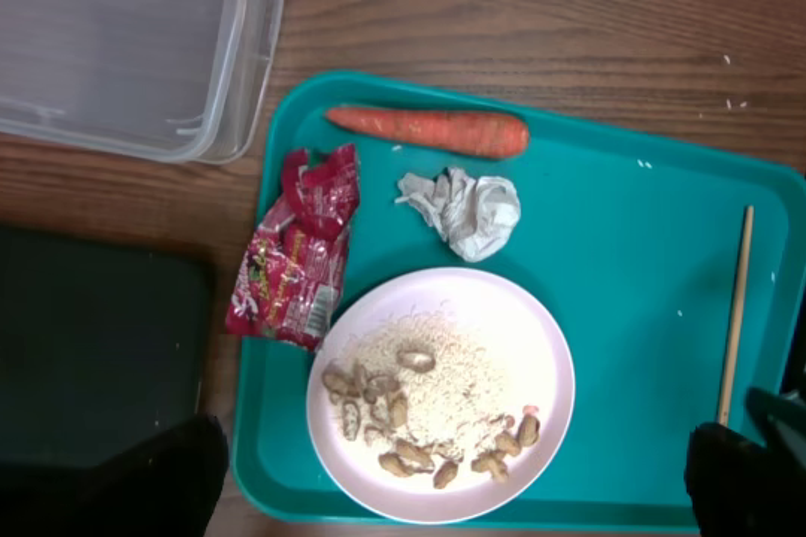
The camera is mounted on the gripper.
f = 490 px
Operator: After img = np.flipud(img), which side of the carrot is the red wrapper on, right or left?
Robot: Left.
Operator: A pointer held at the carrot should indicate the red wrapper. Which way in the image does it aim horizontally, right or left?
Robot: Left.
Operator: Which way does the teal tray at (621,252) travel if it's shoved inward, toward the photo's middle, left or right?
Robot: Left.
Operator: If you cut the photo in half but wanted to keep the part of the teal tray at (621,252), which half would you throw away, left or right?
Robot: Left.
